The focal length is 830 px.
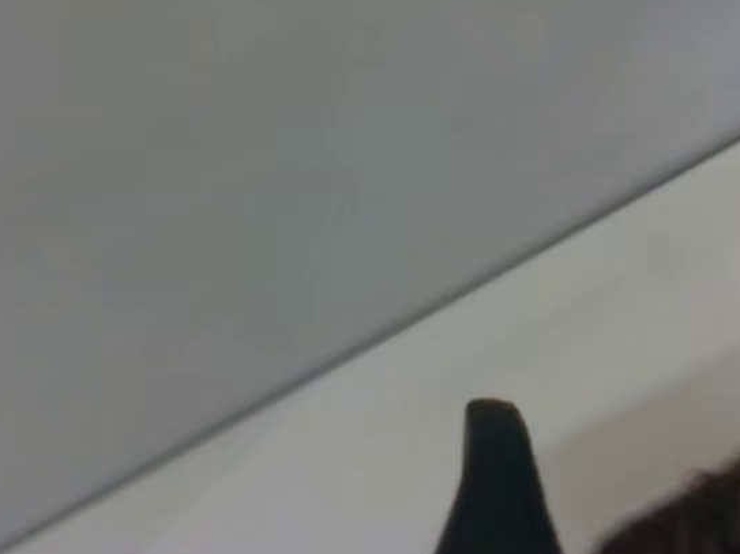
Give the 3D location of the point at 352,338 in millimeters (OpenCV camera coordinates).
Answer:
(-15, 50, 684)

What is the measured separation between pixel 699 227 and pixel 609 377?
152mm

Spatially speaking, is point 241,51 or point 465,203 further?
point 465,203

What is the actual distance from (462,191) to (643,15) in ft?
0.546

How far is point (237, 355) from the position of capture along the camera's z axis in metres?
0.654

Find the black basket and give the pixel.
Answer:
(718, 531)

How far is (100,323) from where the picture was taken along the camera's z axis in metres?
0.568

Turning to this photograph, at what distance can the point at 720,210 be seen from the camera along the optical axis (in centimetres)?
66.8

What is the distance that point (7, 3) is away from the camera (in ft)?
1.335

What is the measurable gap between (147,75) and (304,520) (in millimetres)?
348

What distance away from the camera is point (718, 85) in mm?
631

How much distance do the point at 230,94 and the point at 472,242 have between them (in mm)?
252

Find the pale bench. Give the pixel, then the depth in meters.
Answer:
(335,477), 0.642 meters

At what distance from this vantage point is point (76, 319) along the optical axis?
55.8 cm

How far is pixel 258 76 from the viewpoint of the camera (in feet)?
1.555

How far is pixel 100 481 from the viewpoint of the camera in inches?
26.87

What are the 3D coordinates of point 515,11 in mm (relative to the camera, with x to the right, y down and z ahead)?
(89, -162, 509)

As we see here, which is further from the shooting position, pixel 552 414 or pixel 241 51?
pixel 552 414
